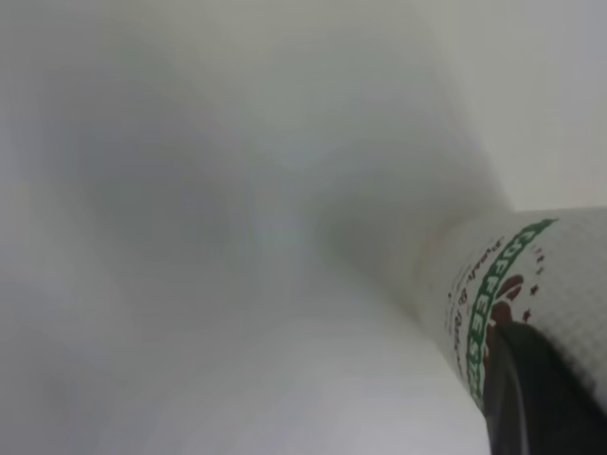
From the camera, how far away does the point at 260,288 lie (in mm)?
224

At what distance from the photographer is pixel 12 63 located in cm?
20.5

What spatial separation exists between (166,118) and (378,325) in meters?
0.12

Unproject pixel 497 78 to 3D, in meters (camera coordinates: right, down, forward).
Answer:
(0.076, -0.063, 0.237)

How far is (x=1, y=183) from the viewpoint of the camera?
0.678ft

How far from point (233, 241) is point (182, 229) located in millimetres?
19

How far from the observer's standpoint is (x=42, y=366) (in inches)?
8.35

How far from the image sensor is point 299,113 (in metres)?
0.22

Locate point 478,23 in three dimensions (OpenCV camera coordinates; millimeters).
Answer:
(67, -85, 234)

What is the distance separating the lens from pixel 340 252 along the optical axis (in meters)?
0.23

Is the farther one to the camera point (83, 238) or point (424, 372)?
point (424, 372)

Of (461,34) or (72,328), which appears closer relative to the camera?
(72,328)

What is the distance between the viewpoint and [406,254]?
0.768ft

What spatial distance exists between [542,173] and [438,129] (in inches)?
1.92

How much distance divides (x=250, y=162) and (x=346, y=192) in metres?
0.04

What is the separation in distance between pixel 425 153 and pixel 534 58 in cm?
6.0

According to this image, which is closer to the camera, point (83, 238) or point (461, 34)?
point (83, 238)

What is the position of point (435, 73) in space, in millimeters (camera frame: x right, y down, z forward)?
(50, -64, 232)

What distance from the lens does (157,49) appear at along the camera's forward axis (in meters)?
0.21

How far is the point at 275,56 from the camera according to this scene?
221 millimetres

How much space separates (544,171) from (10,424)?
228 millimetres
